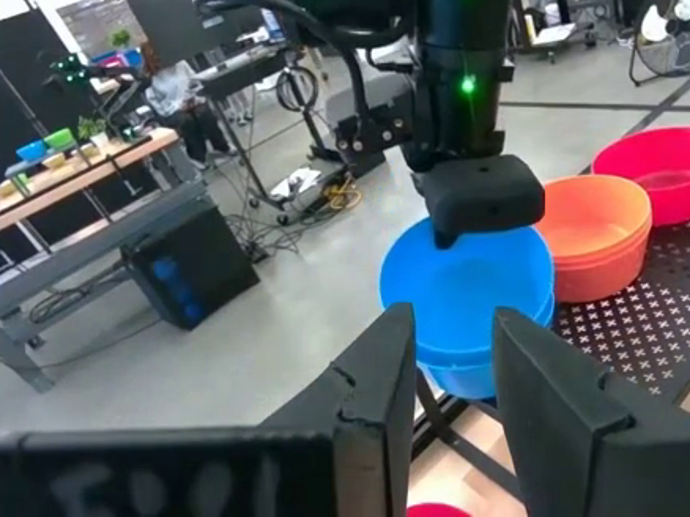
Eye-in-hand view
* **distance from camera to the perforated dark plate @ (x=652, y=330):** 36 cm
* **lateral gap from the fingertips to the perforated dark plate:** right: 16 cm
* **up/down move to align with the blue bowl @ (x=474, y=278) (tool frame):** down: 11 cm
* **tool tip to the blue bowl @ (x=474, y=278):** 29 cm
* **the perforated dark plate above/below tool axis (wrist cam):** down: 13 cm
